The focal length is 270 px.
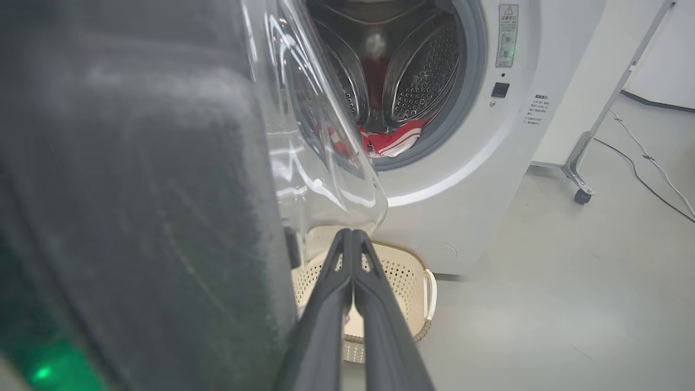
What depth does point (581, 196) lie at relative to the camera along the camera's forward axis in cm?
98.3

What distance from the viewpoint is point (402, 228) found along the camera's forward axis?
0.54m

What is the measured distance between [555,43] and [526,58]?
0.03m

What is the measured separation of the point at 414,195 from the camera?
49.6 centimetres

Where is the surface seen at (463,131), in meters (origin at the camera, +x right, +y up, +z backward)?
(0.183, 0.120, -0.421)

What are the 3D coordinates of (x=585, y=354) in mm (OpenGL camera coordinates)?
(566, -353, -607)

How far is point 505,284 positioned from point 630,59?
835 mm

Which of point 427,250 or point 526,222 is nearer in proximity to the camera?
point 427,250

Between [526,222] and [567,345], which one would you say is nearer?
[567,345]

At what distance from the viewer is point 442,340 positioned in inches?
22.19

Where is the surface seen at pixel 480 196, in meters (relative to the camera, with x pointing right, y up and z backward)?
(0.237, 0.019, -0.475)

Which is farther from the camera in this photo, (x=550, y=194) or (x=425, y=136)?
(x=550, y=194)

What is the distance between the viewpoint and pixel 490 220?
1.669ft

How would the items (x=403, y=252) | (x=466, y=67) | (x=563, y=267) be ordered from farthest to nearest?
1. (x=563, y=267)
2. (x=403, y=252)
3. (x=466, y=67)

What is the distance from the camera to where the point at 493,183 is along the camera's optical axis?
45.6 centimetres

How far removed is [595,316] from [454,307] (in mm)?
433

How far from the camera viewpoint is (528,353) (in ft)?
1.90

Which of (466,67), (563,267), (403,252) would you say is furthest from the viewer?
(563,267)

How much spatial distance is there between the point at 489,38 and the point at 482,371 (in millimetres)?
595

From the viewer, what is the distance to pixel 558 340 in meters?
0.62

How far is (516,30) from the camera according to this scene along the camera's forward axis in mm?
328

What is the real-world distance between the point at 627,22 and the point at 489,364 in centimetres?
104.1

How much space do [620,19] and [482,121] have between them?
79.5cm
